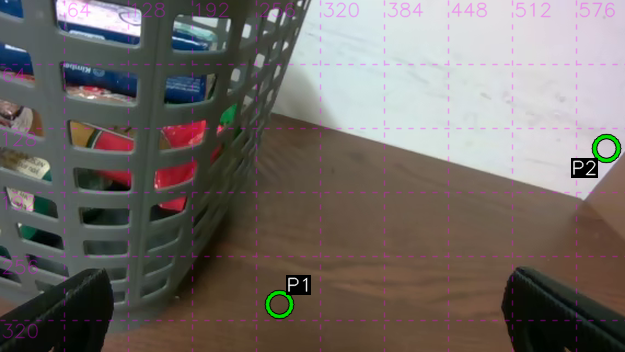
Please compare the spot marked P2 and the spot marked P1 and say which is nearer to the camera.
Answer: The spot marked P1.
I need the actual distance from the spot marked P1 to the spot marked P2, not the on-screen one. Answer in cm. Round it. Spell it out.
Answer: Sixty-five centimetres.
